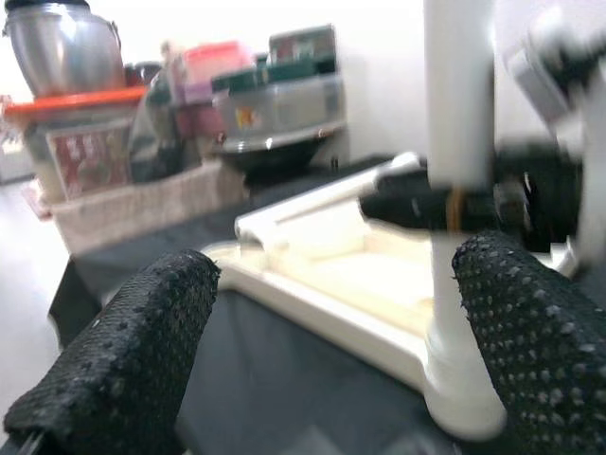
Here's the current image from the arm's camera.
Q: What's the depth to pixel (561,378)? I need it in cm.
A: about 6.2 cm
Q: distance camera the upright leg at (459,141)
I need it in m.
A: about 0.204 m
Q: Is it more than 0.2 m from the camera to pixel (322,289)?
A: yes
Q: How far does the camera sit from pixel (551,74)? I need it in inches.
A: about 6.8 in
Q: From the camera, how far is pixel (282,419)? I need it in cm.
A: about 29.7 cm
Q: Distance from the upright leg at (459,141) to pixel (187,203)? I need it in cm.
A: about 81.4 cm
